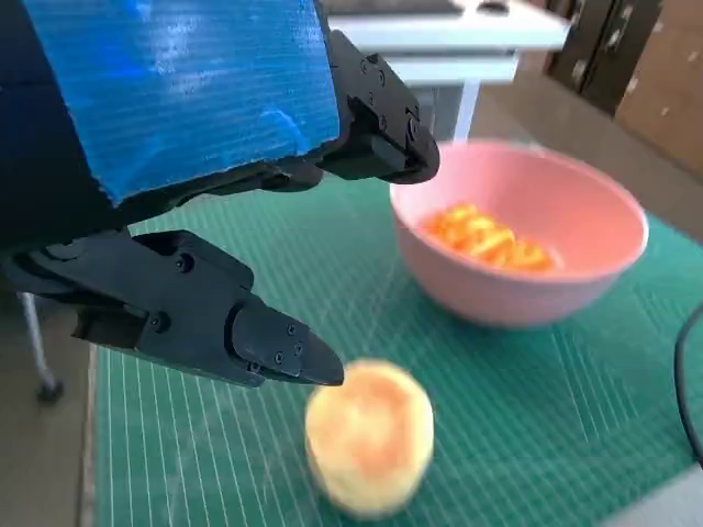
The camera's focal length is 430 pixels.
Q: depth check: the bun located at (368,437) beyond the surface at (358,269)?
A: nope
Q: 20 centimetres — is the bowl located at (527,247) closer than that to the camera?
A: nope
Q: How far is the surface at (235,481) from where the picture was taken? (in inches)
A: 10.0 inches from the camera.
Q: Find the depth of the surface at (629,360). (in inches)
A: Estimated at 13.3 inches.
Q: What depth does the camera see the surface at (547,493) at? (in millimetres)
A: Maybe 258 millimetres.
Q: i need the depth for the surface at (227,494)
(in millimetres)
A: Close to 248 millimetres.
